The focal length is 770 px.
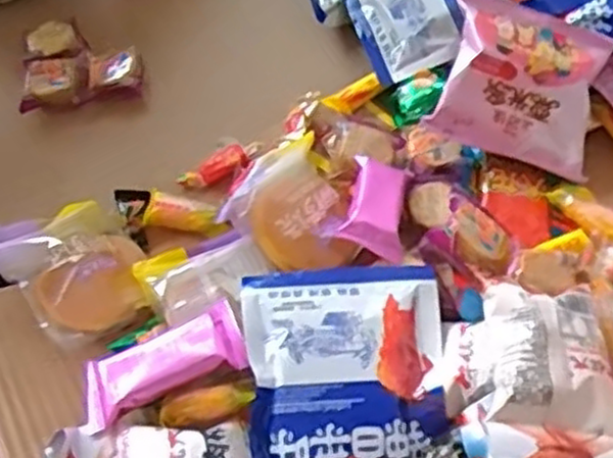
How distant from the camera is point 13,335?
0.492m

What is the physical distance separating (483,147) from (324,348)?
194 millimetres

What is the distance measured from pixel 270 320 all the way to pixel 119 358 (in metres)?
0.092

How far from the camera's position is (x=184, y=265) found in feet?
1.673

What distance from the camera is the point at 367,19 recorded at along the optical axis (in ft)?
2.037

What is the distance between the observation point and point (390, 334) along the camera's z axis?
1.458 ft

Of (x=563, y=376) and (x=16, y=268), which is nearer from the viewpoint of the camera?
(x=563, y=376)

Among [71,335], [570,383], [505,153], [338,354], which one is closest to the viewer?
[570,383]

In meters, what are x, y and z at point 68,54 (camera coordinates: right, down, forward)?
(-0.203, -0.150, 0.658)

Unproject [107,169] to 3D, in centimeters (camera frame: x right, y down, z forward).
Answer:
(-19.7, -5.9, 76.7)

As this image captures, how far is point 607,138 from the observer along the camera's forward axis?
559 mm

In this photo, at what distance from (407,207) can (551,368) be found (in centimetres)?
16.5

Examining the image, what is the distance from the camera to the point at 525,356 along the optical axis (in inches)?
15.78

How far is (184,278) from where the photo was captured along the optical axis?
1.656ft

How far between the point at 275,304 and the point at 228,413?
0.068 m

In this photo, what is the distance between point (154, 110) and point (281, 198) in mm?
294

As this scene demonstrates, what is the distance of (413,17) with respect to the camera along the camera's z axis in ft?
1.963

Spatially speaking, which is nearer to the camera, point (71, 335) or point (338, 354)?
point (338, 354)

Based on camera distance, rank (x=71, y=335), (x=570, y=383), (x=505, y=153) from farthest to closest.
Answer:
(x=505, y=153), (x=71, y=335), (x=570, y=383)

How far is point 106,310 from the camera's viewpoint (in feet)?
1.613

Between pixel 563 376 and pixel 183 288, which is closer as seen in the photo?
pixel 563 376

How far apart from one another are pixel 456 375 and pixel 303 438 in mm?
92

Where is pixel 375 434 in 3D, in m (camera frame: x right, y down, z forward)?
(0.038, 0.112, 0.425)
